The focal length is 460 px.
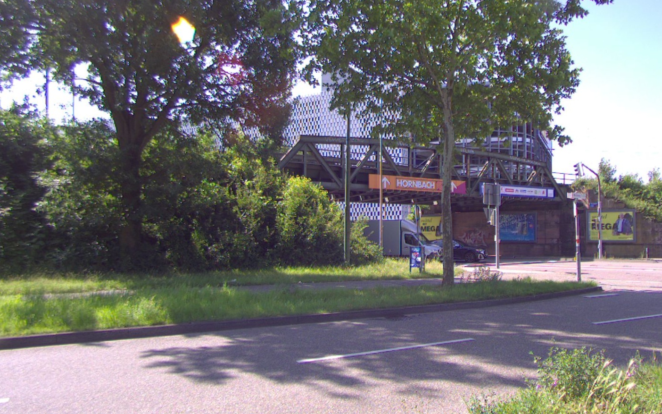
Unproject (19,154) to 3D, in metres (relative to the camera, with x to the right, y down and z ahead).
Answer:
(-13.63, -2.20, 21.68)

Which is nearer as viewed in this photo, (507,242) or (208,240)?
(208,240)

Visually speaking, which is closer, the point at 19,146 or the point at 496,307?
the point at 496,307

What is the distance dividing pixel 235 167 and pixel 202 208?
12.3ft

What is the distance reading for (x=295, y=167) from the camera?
3322cm

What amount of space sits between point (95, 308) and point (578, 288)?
13243 mm

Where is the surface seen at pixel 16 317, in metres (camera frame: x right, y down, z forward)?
(-5.06, 1.73, 7.86)

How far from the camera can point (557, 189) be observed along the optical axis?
42.7 m

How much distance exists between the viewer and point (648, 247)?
38372mm

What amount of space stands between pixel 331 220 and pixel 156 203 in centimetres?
890

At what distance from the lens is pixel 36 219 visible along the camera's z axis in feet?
64.5

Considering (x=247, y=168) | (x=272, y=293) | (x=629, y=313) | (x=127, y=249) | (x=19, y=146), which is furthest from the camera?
(x=247, y=168)

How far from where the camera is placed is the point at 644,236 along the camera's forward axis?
38.6m

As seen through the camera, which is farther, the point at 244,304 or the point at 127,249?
the point at 127,249

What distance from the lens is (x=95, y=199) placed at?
18.5 metres

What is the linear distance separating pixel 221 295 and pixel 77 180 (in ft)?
29.3

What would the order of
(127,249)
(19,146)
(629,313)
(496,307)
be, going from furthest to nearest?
(19,146) > (127,249) > (496,307) > (629,313)

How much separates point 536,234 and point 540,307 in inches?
1420

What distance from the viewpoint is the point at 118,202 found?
18.3 m

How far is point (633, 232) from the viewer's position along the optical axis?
39.1 metres

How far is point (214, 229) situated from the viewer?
866 inches

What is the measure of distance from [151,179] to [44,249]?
4.94m

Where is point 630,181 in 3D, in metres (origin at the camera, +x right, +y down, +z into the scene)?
(28.73, -2.43, 42.56)
